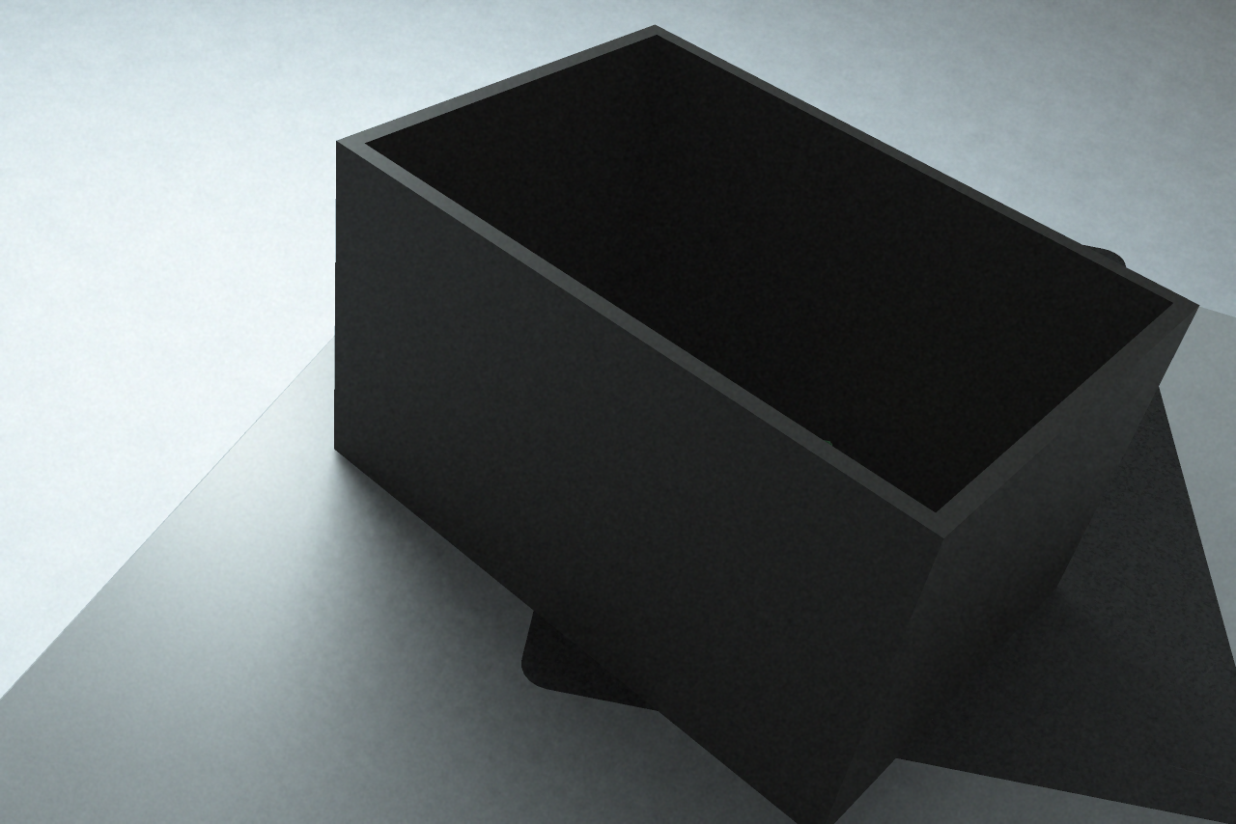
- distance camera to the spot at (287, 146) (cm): 231.0
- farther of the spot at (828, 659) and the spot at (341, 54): spot at (341, 54)
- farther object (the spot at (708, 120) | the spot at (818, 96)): spot at (818, 96)
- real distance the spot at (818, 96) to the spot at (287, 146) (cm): 105.0
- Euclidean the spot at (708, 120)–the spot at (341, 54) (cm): 186.2
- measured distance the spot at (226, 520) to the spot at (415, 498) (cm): 11.0
